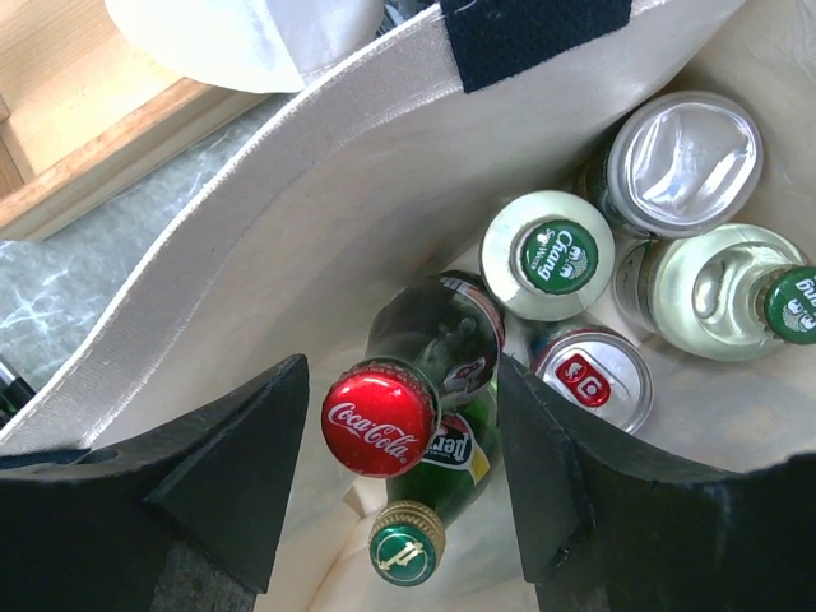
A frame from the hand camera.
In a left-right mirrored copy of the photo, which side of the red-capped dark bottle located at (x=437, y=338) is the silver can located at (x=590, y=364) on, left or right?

left

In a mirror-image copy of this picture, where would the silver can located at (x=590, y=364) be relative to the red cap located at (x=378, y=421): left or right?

left

